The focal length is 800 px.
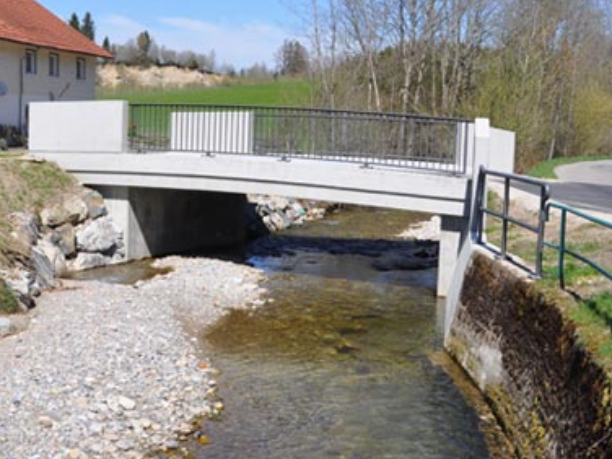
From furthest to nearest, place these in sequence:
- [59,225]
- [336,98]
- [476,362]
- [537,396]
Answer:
[336,98] → [59,225] → [476,362] → [537,396]

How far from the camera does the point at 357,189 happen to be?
58.1 feet

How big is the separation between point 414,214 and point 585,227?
16497 millimetres

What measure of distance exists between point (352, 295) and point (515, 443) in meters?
8.37

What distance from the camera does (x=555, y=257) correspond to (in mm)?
12343

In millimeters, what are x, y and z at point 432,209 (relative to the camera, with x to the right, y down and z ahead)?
(2613, -425, 16745)

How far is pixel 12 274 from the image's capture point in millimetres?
15002

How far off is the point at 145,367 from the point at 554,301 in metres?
5.56

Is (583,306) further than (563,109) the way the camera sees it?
No

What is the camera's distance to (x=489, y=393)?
1084 cm

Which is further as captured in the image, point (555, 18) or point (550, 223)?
point (555, 18)

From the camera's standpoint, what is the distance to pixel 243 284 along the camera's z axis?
18.1 metres

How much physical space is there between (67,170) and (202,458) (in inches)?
557

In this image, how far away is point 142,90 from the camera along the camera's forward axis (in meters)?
70.5

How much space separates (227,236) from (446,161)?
895 centimetres

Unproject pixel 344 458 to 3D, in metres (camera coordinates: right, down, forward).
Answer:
(0.42, 2.53, 9.01)

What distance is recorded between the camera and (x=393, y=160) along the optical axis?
18273 millimetres

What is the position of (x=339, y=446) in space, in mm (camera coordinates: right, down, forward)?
(381, 2491, 9331)

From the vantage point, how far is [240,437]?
9.44 meters

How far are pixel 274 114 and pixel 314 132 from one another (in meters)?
1.27

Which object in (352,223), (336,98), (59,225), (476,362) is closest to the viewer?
(476,362)

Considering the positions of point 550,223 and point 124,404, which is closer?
point 124,404

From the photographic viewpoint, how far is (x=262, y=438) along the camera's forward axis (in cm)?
945
